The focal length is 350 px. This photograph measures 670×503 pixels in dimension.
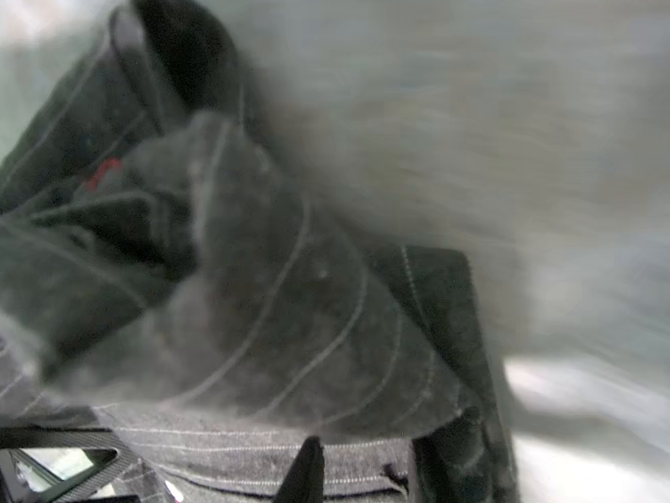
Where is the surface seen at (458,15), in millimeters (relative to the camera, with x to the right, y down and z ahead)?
(20, -36, 55)

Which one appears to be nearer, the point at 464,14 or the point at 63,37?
the point at 464,14

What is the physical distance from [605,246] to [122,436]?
0.660 ft

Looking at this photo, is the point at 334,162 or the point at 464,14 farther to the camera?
the point at 334,162

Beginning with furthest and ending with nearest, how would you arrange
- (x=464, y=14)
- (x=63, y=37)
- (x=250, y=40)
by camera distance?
1. (x=63, y=37)
2. (x=250, y=40)
3. (x=464, y=14)

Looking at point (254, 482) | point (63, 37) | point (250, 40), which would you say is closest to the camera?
point (250, 40)

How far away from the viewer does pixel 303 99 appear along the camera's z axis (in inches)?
2.93

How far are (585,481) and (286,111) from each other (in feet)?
0.35

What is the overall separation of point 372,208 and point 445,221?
0.64 inches

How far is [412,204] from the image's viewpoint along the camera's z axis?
72 mm

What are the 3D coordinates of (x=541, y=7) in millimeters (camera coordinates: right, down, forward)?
(31, -34, 49)

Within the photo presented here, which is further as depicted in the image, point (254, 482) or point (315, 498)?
point (254, 482)

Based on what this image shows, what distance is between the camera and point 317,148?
3.07 inches

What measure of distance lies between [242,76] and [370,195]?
0.04 m

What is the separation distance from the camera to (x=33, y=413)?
173 millimetres

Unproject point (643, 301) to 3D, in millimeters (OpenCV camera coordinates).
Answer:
(55, 8, 58)

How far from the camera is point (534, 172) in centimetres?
5.8

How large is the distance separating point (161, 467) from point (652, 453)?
0.18 meters

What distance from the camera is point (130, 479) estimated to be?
198mm

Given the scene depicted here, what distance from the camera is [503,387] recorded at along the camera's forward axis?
7.9 cm

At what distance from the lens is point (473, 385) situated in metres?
0.08

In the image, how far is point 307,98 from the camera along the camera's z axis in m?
0.07
